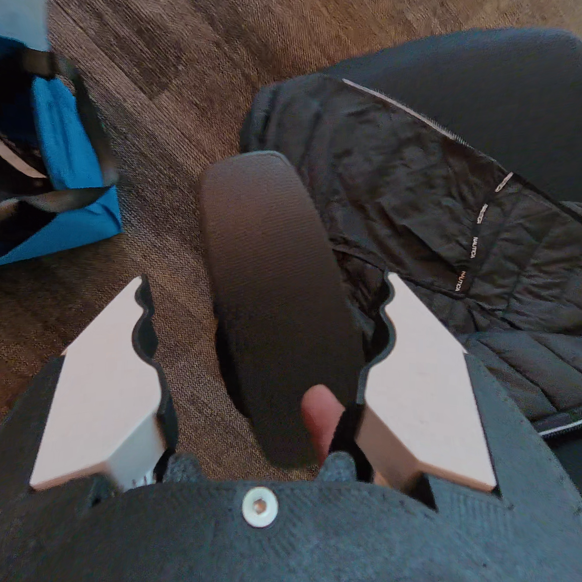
range offset pixel (102, 388) behind pixel (86, 505)	2 cm.
range offset pixel (555, 273) behind pixel (11, 421)	34 cm.
range offset pixel (134, 219) behind pixel (20, 402)	72 cm.
pixel (178, 398) observed depth	84 cm.
